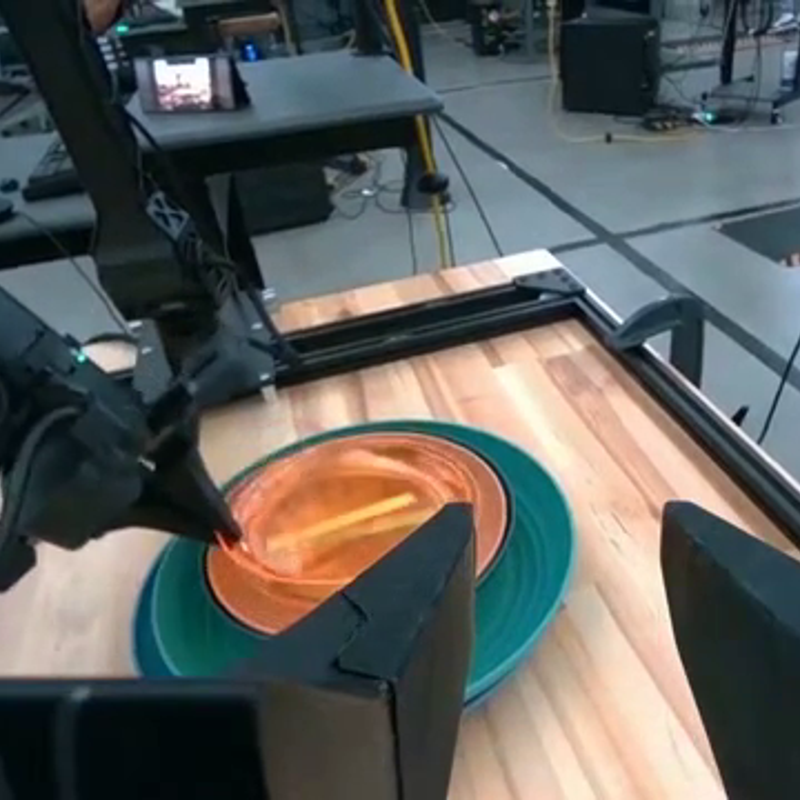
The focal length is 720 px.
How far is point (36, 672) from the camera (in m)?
0.42
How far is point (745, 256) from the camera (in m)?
2.65
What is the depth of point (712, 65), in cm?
449.3
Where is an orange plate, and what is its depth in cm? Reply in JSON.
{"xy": [330, 503], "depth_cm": 48.8}
